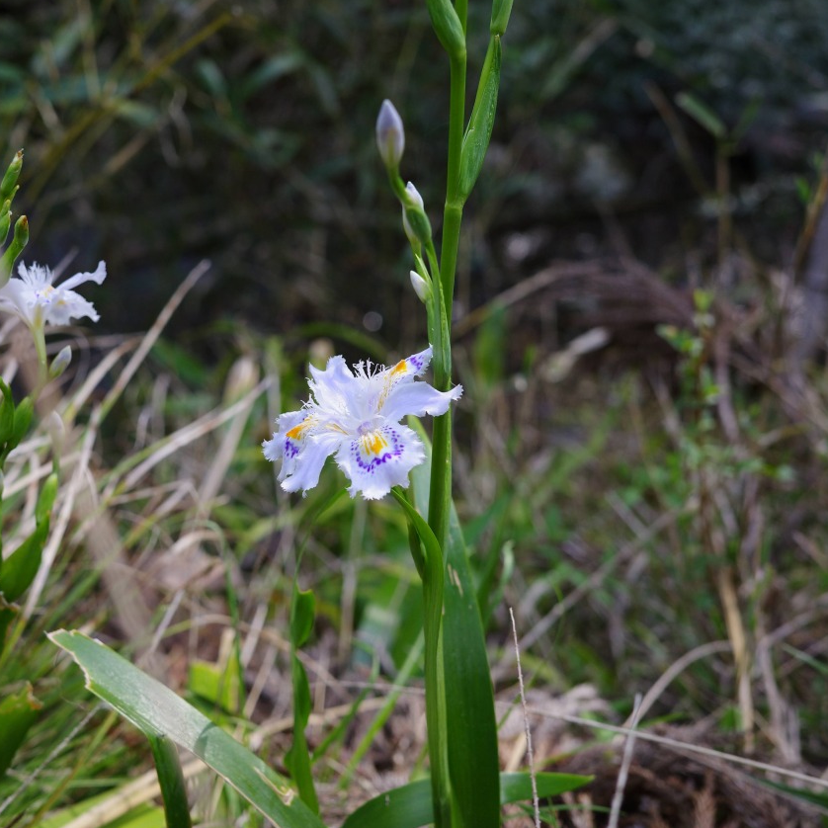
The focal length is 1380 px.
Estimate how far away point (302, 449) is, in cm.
39.2
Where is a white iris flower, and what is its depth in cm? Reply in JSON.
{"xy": [358, 426], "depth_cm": 39.0}
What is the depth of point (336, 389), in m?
0.40
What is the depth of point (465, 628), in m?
0.42
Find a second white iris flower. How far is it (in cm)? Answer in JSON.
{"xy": [37, 298], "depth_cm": 41.4}
